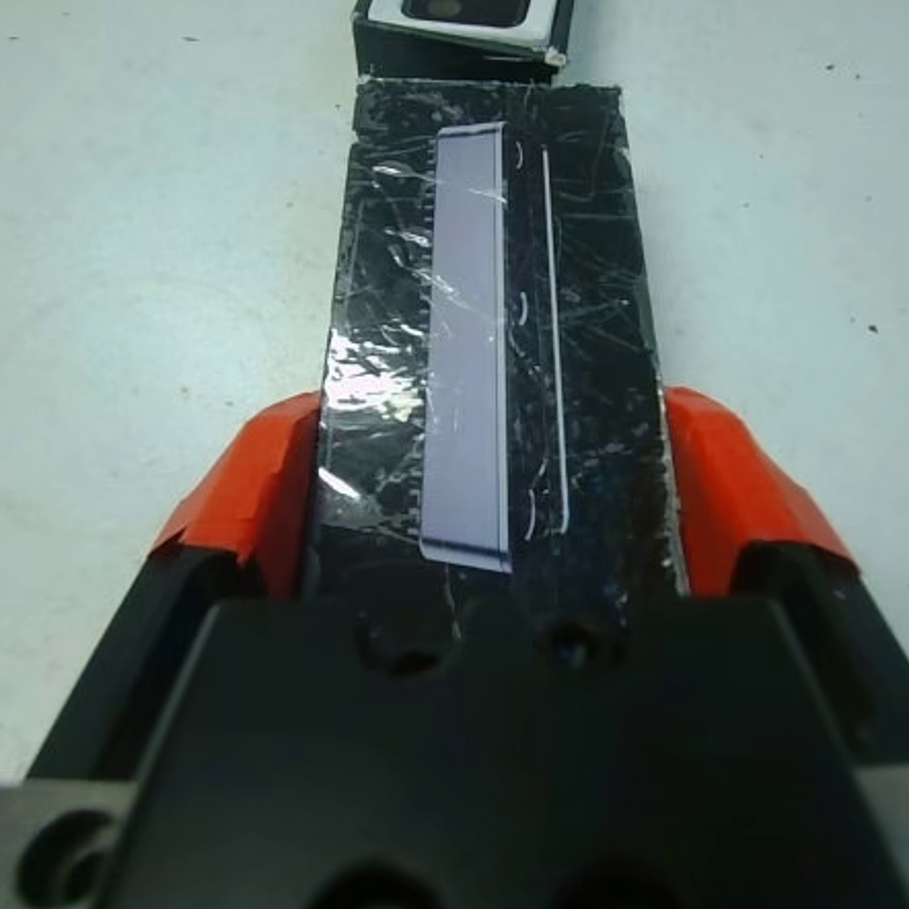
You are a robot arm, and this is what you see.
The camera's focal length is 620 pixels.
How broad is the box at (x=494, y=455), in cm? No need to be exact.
approx. 6 centimetres
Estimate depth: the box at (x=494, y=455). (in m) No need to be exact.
approx. 0.10 metres
